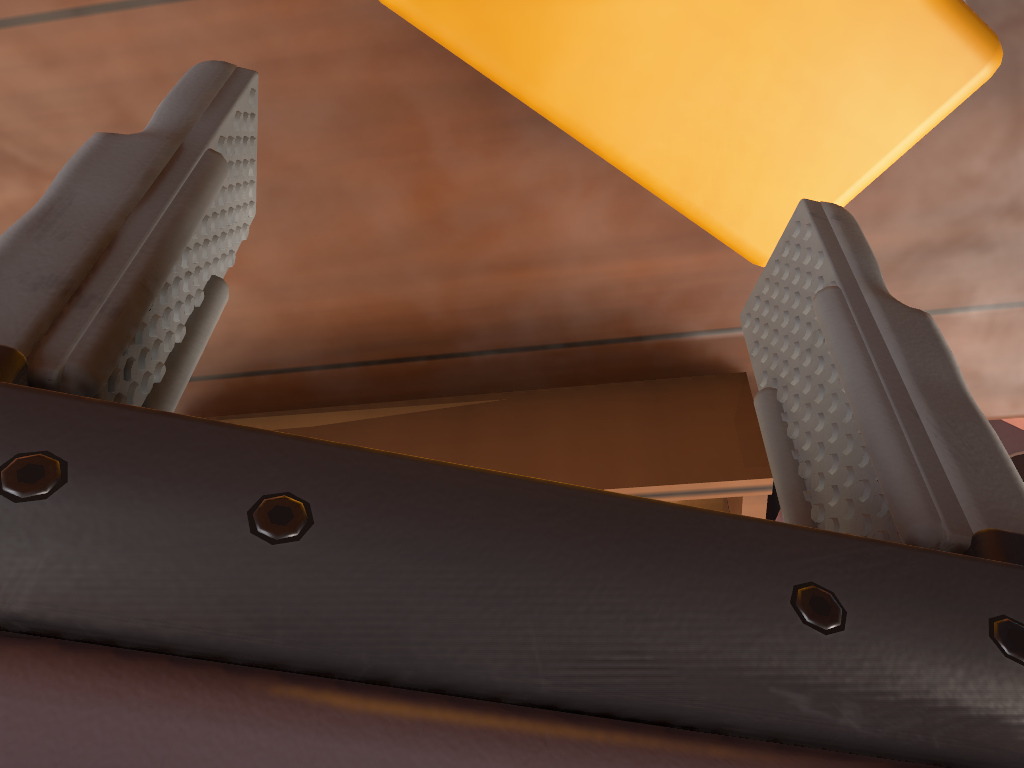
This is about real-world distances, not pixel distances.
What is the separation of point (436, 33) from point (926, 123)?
10.8 centimetres

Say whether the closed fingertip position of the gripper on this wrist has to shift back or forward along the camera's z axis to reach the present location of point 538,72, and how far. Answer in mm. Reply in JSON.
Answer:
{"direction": "forward", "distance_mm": 25}

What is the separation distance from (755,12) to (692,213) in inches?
1.85

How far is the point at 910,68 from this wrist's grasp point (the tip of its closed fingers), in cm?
9.0

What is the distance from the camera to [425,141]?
241 millimetres

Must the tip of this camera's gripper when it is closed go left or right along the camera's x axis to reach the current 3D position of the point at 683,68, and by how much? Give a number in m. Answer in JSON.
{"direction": "right", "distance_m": 0.034}

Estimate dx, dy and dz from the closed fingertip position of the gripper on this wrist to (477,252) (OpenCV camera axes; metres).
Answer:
(-0.013, -0.010, 0.116)

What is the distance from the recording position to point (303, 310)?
28.5 cm

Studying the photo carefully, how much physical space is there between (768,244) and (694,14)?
0.197 feet

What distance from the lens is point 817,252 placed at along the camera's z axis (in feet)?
0.442

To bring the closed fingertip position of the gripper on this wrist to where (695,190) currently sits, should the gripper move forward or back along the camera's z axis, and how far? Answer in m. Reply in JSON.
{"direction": "forward", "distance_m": 0.043}

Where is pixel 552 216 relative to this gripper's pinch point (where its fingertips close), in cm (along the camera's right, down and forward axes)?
(1.1, -2.0, 10.6)

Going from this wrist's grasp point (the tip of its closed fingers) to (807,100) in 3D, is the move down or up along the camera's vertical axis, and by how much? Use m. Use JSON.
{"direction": "up", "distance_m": 0.028}

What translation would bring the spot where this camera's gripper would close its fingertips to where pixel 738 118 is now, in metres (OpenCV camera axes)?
(0.048, -0.026, 0.031)

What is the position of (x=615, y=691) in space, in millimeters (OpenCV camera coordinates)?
(7, 21, 58)

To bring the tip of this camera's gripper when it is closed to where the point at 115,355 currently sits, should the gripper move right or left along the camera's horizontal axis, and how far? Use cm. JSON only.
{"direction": "left", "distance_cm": 4.4}

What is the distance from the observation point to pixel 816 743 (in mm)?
60

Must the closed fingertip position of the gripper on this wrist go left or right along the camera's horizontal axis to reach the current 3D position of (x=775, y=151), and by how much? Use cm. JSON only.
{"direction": "right", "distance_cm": 5.7}

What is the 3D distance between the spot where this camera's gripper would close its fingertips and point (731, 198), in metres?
0.067

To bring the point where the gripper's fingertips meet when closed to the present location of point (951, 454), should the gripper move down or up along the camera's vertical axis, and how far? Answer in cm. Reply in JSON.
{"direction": "down", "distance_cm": 4.1}
